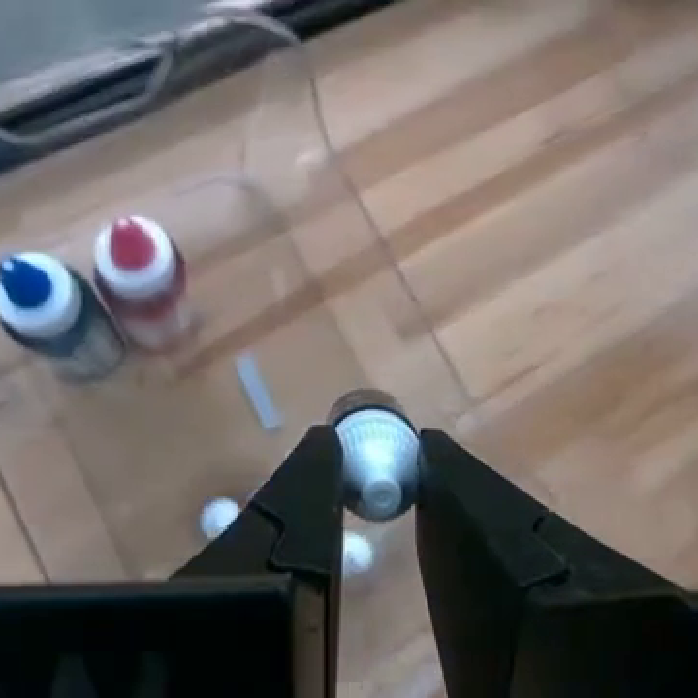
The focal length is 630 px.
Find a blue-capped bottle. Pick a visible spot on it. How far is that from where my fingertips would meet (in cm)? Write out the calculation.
Where the fingertips would meet: at (394, 463), depth: about 11.0 cm
Blue-capped bottle: at (53, 317), depth: about 21.8 cm
Ahead = object depth - fingertip depth = 21.8 - 11.0 = 10.8 cm
Right of the fingertips: about -10.9 cm
Down from the fingertips: about -3.2 cm
Total distance = sqrt(ahead^2 + right^2 + down^2) = sqrt(10.8^2 + (-10.9)^2 + (-3.2)^2) = 15.7 cm
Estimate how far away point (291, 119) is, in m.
0.363
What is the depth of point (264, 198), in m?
0.350
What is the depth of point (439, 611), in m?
0.088
